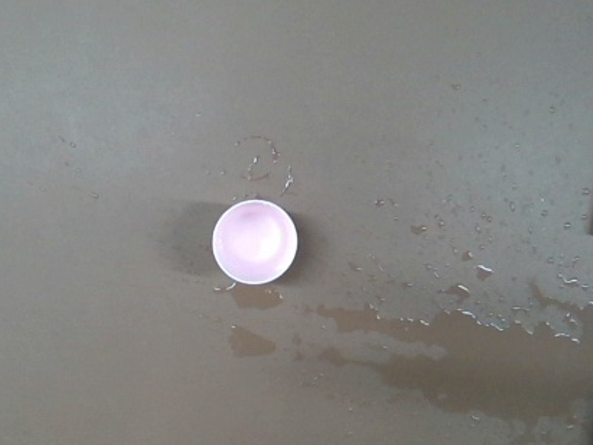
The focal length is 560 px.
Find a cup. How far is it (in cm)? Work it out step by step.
Pixel: (254, 241)
Edge pixels: (212, 242), (297, 242)
Apparent size = 297 − 212 = 85 px
Actual size ≈ 8.3 cm
Distance = focal length × actual size / apparent size = 560 × 8.3 / 85 = 54.7 cm
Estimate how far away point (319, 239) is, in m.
0.589
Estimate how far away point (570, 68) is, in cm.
55.1
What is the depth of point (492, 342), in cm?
60.0
